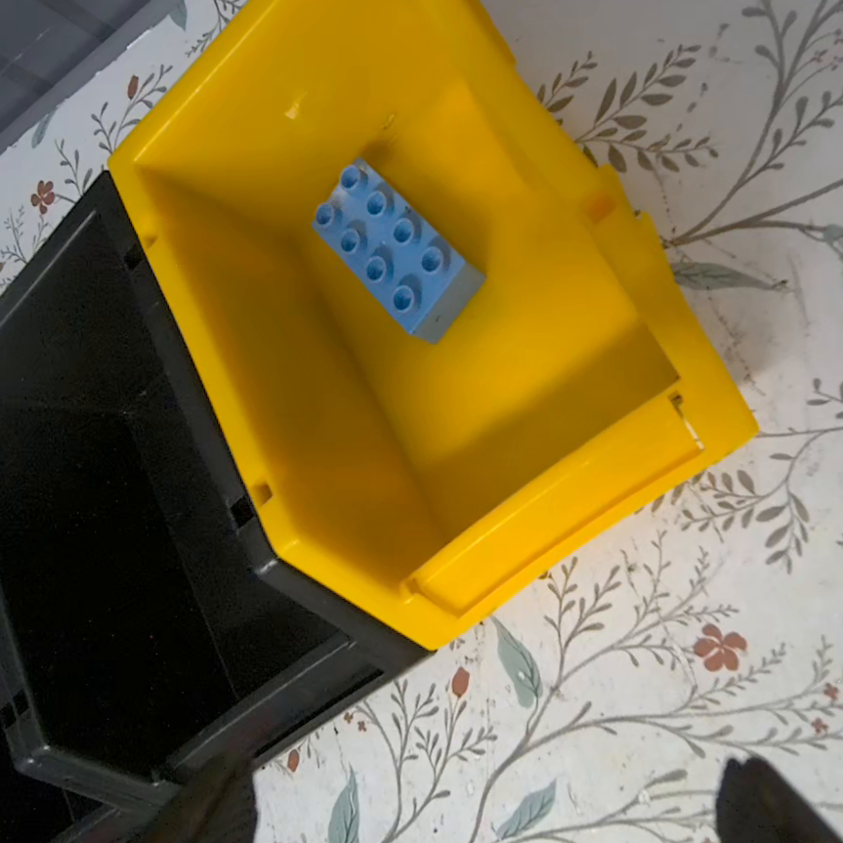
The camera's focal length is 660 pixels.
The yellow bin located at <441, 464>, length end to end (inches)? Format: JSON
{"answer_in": 7.1}
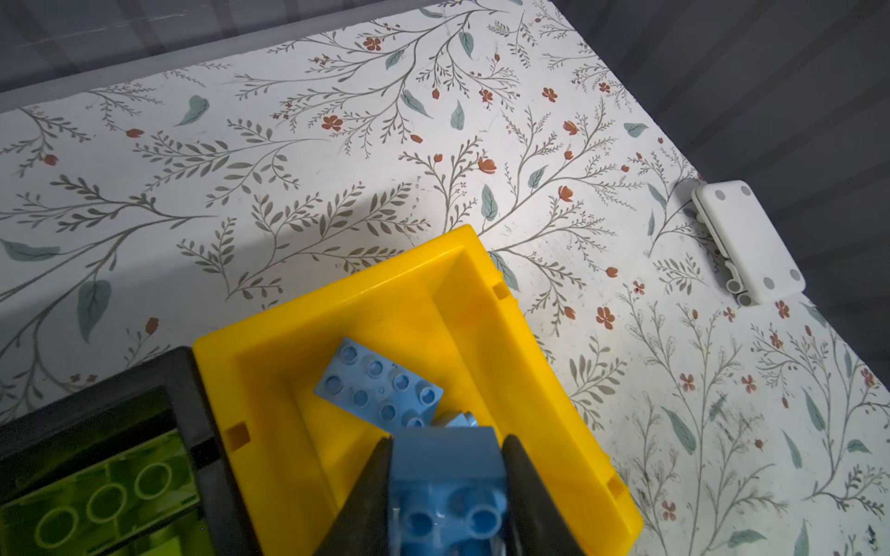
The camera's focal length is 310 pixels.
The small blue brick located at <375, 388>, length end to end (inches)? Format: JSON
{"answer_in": 2.4}
